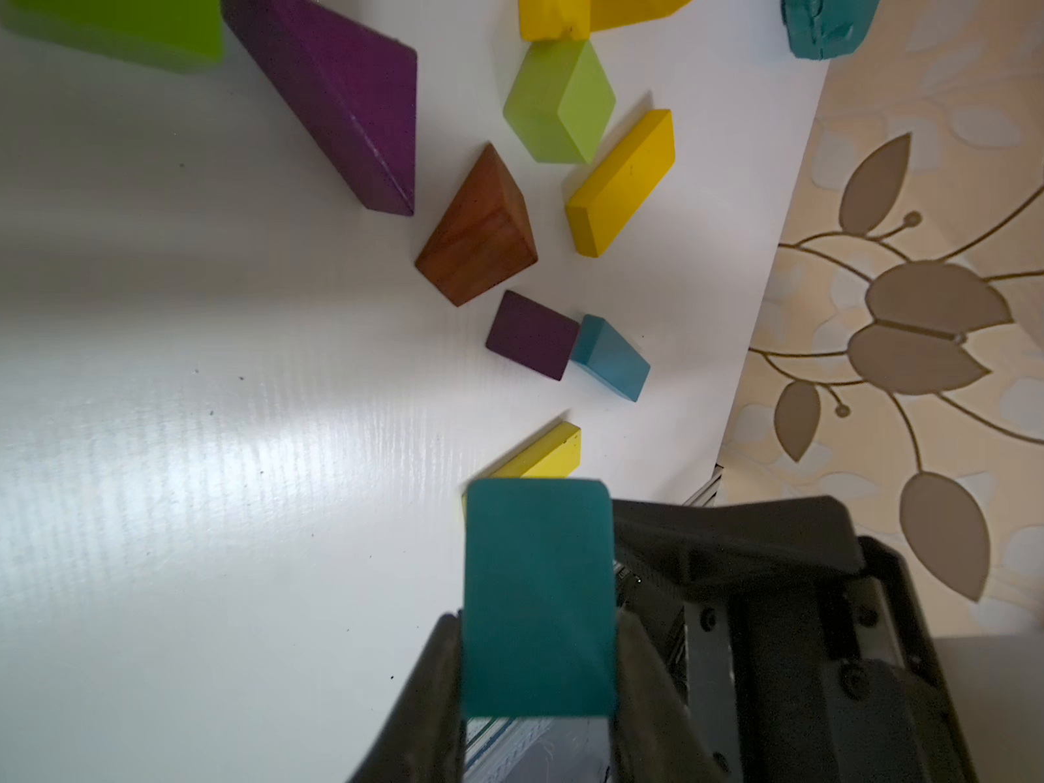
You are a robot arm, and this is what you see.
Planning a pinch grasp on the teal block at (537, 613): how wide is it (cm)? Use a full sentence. Measured across, the teal block at (537, 613) comes to 2.8cm.
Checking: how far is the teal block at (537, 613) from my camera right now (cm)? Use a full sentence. The camera is separated from the teal block at (537, 613) by 7.9cm.
